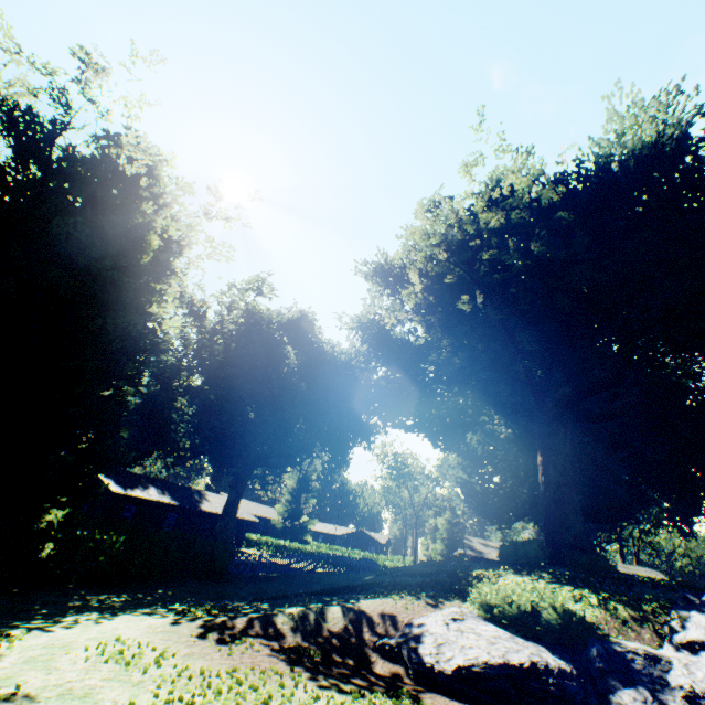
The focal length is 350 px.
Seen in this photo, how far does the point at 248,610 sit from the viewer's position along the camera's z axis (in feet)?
32.8

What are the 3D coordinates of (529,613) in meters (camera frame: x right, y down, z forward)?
(4.57, 6.79, 9.15)

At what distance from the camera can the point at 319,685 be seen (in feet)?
21.5

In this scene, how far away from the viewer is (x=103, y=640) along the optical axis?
687 centimetres

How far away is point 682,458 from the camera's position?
3142 cm

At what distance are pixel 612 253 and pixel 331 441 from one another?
32.5 meters

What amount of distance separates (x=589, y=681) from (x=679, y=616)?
377 cm

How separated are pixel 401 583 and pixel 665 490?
37159mm

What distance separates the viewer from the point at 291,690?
610 centimetres

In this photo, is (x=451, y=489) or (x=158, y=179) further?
(x=451, y=489)

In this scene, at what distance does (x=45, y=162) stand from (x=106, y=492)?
29.4 m

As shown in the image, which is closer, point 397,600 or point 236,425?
point 397,600

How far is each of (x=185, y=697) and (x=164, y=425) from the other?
31.7 m

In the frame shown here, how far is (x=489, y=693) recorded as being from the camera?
24.0 feet

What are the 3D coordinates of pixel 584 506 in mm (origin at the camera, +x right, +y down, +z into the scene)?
(23438, 15691, 35806)

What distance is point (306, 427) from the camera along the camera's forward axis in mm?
37840

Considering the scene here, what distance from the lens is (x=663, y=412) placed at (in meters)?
29.3

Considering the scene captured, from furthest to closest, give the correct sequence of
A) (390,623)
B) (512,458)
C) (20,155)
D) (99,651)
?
(512,458), (20,155), (390,623), (99,651)

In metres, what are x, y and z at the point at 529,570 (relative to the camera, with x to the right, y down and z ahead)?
(7.05, 8.76, 14.14)

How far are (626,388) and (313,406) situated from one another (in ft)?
86.1

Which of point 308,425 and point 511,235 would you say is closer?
point 511,235

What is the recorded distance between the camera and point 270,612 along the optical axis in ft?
31.9

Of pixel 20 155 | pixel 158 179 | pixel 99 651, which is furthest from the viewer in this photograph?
pixel 158 179
